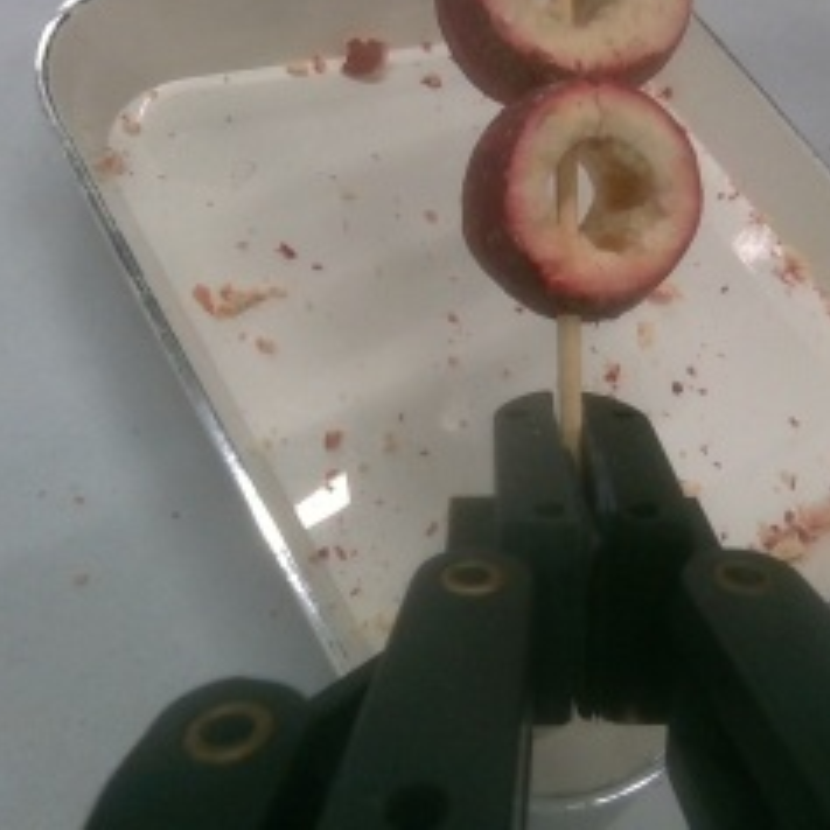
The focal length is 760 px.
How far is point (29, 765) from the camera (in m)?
0.089
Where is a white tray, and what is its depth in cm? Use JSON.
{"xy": [271, 173], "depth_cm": 13.8}
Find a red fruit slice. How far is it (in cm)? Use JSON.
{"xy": [586, 274], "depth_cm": 8.0}
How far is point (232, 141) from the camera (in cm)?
13.9
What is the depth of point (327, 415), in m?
0.120
